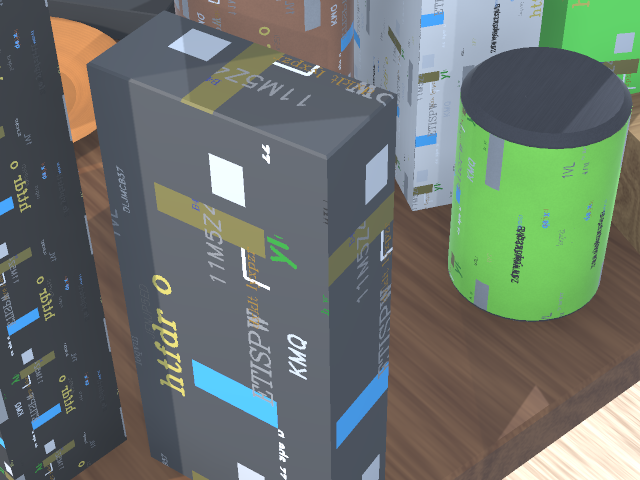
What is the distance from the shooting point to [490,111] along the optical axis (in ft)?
1.712

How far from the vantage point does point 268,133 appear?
1.193ft

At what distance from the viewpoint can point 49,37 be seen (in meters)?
0.397

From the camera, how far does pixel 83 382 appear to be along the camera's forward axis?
492 millimetres

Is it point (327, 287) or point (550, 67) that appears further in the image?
point (550, 67)

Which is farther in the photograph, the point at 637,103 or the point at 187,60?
the point at 637,103

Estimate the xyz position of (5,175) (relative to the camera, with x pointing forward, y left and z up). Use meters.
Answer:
(0.411, 0.105, 0.021)

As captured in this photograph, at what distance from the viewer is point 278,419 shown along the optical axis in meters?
0.449

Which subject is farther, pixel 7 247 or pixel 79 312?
pixel 79 312

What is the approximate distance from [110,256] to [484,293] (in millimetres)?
189

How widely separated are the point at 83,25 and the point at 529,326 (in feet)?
1.138

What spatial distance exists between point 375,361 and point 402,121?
21.2 cm

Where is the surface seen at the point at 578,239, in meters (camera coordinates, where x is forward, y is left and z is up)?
(0.547, -0.115, 0.000)

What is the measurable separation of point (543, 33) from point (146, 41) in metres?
0.287

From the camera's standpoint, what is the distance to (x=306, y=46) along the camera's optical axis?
1.899ft

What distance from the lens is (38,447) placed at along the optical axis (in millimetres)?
490

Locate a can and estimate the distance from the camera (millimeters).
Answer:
(535, 181), 522 millimeters

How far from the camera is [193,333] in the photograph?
1.473 feet
